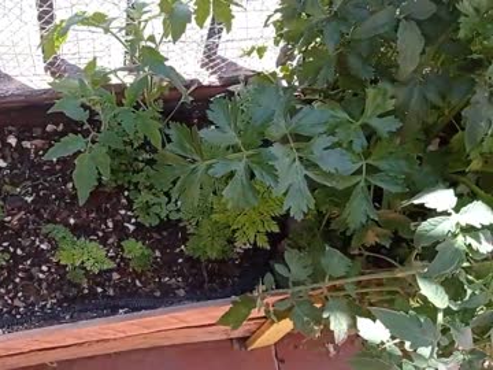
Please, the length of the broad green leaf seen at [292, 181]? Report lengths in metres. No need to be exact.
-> 0.1 m
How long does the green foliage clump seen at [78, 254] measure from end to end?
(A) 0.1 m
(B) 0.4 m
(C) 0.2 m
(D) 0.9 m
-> (A)
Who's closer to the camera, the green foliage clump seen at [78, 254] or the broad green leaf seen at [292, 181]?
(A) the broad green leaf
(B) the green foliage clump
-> (A)
